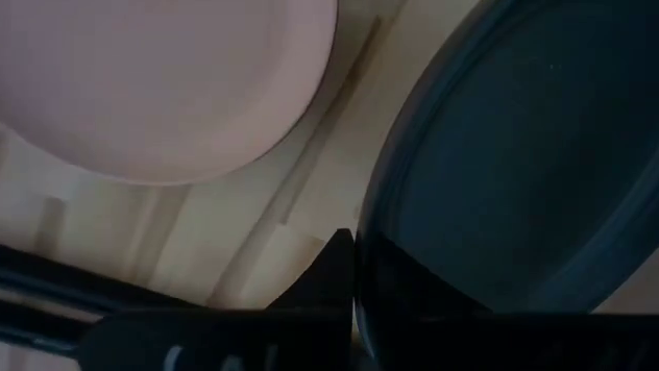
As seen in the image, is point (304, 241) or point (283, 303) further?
point (304, 241)

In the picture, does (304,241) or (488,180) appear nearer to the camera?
(488,180)

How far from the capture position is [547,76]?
4.45 inches

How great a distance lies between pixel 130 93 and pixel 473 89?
19.8cm

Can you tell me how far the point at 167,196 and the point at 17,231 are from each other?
11.2 cm

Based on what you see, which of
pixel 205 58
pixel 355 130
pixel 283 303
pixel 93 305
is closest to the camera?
pixel 283 303

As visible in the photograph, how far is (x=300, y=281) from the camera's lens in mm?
70

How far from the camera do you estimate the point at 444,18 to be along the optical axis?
0.667 feet

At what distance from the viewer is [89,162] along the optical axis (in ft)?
0.63

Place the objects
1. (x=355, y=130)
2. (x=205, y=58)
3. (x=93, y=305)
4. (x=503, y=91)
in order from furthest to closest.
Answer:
(x=93, y=305), (x=355, y=130), (x=205, y=58), (x=503, y=91)

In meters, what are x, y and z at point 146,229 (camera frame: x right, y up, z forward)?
(-0.135, -0.033, 0.248)

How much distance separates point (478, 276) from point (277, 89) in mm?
155

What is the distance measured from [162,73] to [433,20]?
0.17m

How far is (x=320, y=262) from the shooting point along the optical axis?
0.261 ft

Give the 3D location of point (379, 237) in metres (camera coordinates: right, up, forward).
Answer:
(0.014, -0.014, 0.093)

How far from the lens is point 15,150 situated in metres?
0.22

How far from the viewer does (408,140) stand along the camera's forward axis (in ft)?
0.28

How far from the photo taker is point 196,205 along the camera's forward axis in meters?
0.24

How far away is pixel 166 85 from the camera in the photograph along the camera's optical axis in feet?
0.68

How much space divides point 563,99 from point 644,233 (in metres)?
0.10

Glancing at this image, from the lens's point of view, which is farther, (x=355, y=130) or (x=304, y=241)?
(x=304, y=241)

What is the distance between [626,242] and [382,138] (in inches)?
5.68

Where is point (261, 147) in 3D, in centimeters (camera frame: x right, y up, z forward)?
(-4.2, 2.3, 20.7)
